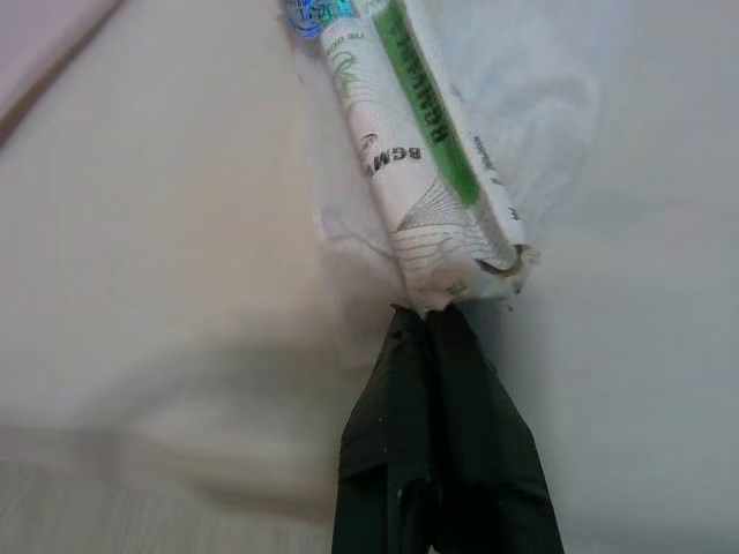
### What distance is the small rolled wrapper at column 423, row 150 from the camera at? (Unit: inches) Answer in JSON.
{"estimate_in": 4.2}

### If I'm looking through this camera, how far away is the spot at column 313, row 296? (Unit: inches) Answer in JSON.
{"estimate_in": 4.1}

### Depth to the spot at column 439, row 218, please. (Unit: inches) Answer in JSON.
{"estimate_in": 3.8}

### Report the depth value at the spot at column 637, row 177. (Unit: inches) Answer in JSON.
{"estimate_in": 4.0}

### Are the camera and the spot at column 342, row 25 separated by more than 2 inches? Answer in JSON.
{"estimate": true}

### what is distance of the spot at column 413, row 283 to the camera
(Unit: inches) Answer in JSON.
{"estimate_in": 3.7}

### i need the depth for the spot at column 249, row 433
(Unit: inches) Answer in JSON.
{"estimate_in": 4.0}

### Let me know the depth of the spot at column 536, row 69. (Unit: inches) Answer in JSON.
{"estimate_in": 4.6}

